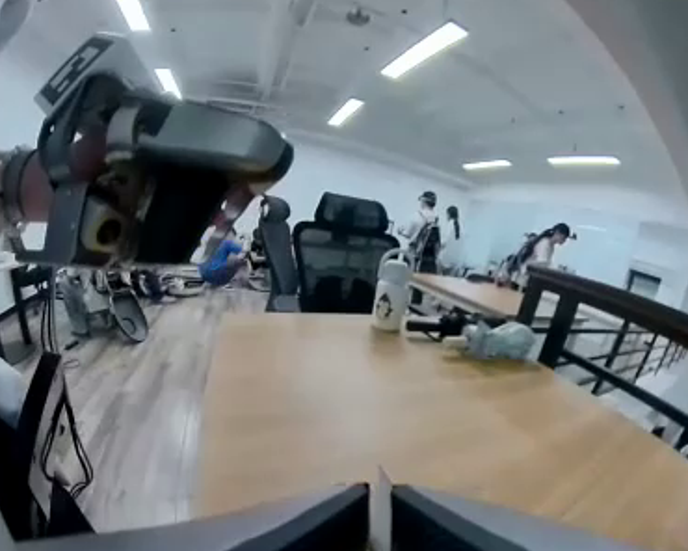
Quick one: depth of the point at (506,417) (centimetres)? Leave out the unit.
38.2
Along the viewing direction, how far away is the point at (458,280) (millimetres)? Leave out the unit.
2212
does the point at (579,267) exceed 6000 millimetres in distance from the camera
Nope.
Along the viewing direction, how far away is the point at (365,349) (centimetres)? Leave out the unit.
61.4
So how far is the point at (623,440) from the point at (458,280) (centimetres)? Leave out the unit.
196.9
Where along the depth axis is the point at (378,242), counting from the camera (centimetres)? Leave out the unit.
141.8
